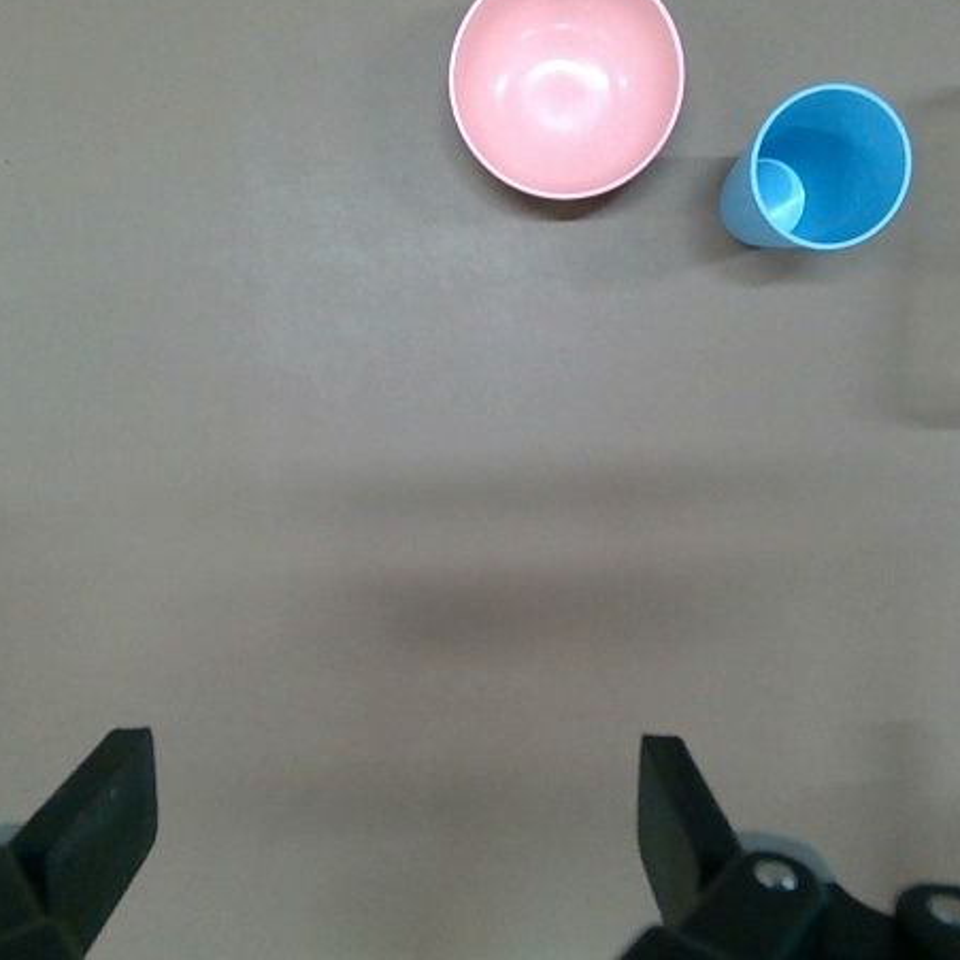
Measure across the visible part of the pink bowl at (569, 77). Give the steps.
Real span ≈ 13.6 cm
Opposite edges: (450, 78), (684, 78)
Span in pixels = 684 − 450 = 234 px
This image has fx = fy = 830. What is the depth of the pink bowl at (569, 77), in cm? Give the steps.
Distance = focal length × real span / span in pixels = 830 × 13.6 / 234 = 48.2 cm
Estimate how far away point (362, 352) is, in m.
0.549
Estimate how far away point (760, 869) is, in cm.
10.5
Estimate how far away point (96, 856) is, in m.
0.126
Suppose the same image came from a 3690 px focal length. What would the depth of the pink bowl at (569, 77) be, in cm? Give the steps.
Distance = focal length × real span / span in pixels = 3690 × 13.6 / 234 = 214.5 cm
